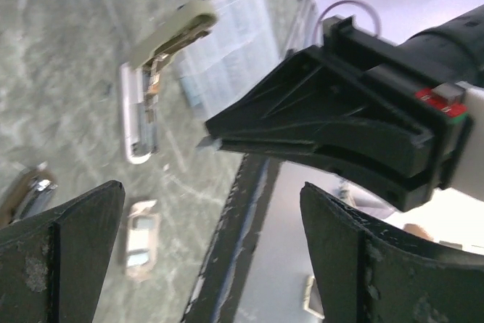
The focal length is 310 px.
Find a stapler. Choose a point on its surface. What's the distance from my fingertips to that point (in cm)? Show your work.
Where the fingertips would meet: pixel (209, 187), depth ~ 14.9 cm
Stapler: pixel (188, 25), depth ~ 26.8 cm
Ahead = object depth - fingertip depth = 26.8 - 14.9 = 11.9 cm
Right of the fingertips ~ -2.3 cm
Down from the fingertips ~ -12.5 cm
Straight-line distance = sqrt(ahead**2 + right**2 + down**2) = sqrt(11.9**2 + (-2.3)**2 + (-12.5)**2) = 17.4 cm
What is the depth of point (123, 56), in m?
0.327
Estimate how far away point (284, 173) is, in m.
0.633
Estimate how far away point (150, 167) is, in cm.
35.9
